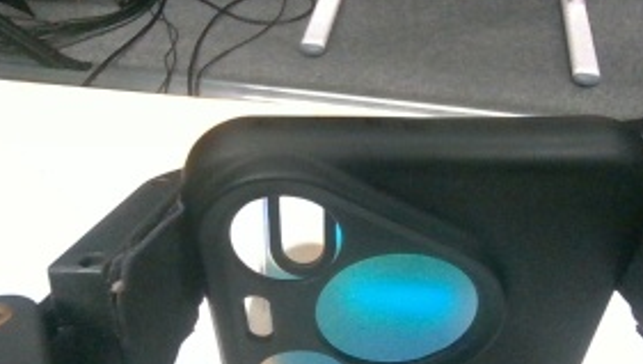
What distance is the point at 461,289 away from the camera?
0.083 metres

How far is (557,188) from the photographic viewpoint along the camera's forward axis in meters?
0.074

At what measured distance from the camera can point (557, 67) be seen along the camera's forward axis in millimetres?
1355

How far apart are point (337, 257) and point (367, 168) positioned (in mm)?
16

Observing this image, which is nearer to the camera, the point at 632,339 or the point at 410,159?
the point at 410,159

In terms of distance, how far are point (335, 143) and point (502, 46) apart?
149.6cm

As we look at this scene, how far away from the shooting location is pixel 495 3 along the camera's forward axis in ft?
5.086

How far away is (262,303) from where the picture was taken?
8.8 cm

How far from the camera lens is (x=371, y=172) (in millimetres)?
75

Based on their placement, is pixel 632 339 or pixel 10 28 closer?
pixel 632 339

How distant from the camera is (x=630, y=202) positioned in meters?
0.075

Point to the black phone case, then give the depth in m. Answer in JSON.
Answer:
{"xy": [413, 273], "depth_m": 0.082}

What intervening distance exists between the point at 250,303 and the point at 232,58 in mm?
1409

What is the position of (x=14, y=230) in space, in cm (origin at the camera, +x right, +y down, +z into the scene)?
(-17.2, 2.7, 29.3)

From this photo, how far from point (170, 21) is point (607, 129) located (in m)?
1.624

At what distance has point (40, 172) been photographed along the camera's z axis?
32.1 cm

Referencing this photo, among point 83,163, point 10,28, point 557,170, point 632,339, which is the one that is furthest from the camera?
point 10,28

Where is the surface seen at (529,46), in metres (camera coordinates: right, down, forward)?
(0.616, -0.399, 1.414)
